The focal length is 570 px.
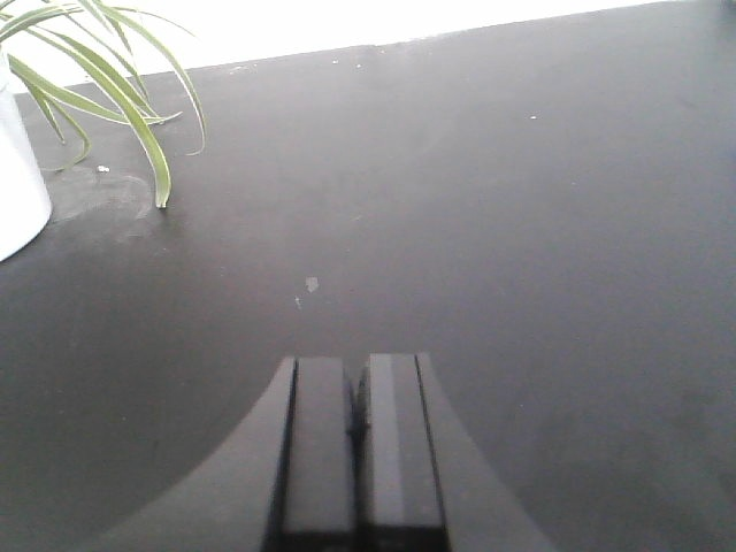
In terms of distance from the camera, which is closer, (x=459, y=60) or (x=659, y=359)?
(x=659, y=359)

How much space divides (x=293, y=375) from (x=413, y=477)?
35 millimetres

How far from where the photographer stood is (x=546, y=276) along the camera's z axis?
33.1 centimetres

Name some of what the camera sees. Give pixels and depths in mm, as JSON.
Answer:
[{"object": "white pot", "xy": [18, 184], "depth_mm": 431}, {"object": "bare matte black worktop", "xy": [483, 206], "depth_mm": 400}]

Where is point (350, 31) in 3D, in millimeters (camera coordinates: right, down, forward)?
(-6, -291, 755)

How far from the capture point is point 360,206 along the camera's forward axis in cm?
42.3

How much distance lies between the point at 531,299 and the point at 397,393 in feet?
0.77

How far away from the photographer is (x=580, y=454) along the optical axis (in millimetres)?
238

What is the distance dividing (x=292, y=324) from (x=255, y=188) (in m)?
0.18

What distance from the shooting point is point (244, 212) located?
0.44 meters

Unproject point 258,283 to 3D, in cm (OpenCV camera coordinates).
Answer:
(-6.2, 2.1, 36.5)

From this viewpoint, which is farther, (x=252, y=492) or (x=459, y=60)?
(x=459, y=60)

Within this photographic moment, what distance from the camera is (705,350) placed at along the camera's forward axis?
0.27m

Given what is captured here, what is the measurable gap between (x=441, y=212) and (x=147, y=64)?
1.721 feet

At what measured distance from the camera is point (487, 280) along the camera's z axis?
0.34 meters

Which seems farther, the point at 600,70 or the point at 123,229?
the point at 600,70

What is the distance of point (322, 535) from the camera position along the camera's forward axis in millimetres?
77

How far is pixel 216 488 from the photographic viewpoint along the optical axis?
0.08 meters
